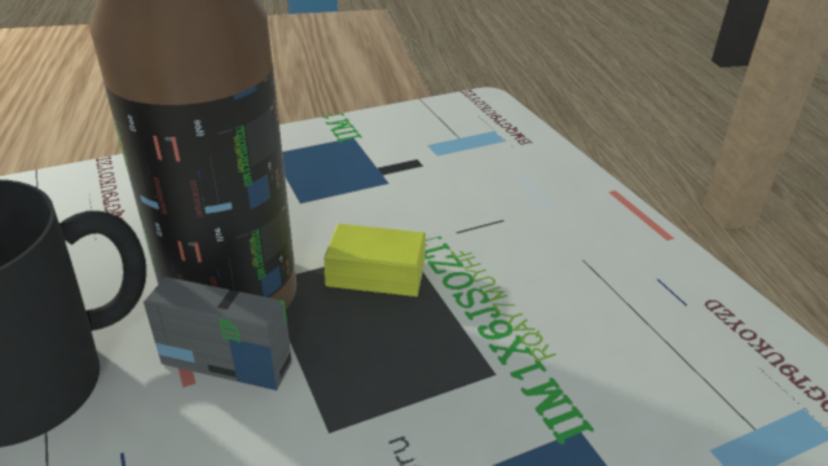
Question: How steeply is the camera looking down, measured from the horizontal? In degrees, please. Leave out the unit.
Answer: 37

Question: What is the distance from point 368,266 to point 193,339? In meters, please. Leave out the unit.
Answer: 0.091

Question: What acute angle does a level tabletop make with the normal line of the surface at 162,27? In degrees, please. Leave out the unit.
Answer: 27

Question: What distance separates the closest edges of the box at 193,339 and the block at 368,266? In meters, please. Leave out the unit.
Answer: 0.053

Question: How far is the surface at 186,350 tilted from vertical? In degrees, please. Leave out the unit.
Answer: 0

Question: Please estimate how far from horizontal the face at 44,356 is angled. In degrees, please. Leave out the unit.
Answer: 87

